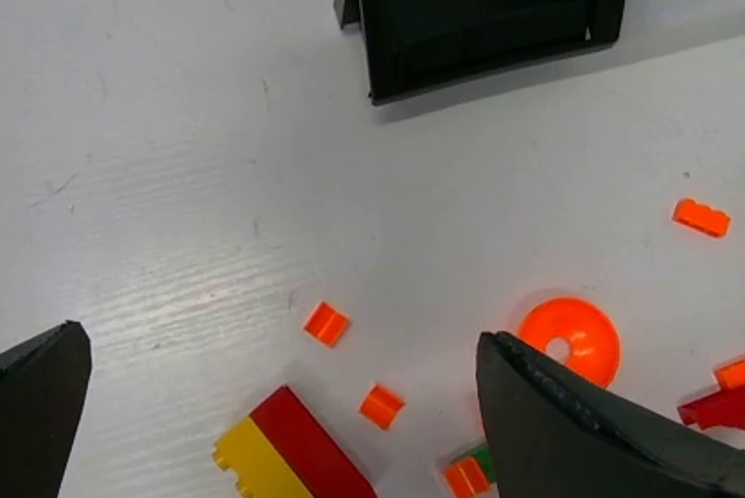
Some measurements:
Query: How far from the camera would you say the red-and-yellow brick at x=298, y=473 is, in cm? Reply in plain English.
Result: The camera is 29.5 cm from the red-and-yellow brick at x=298, y=473.
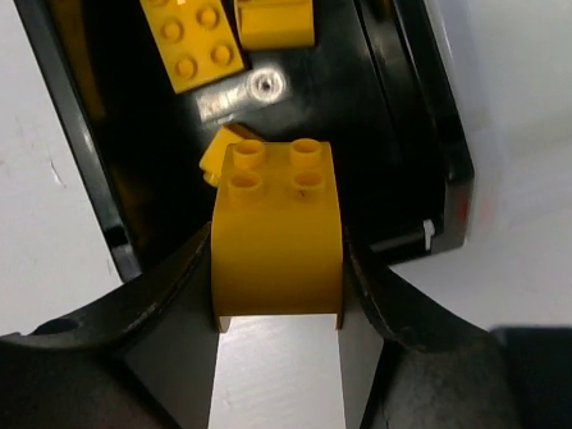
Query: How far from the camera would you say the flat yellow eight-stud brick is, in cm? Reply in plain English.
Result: The camera is 20.5 cm from the flat yellow eight-stud brick.
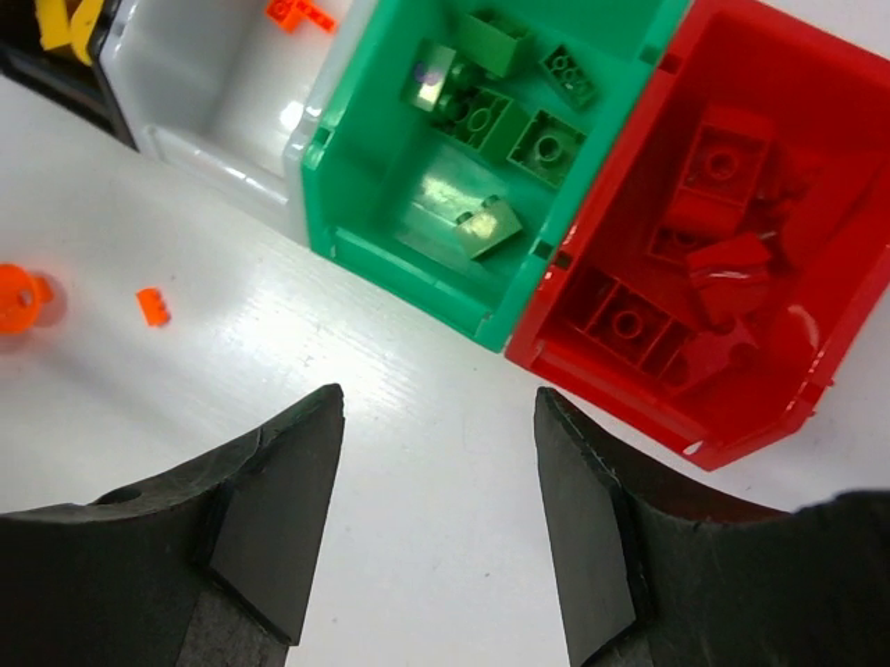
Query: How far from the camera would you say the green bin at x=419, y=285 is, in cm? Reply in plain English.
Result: The camera is 28.1 cm from the green bin at x=419, y=285.
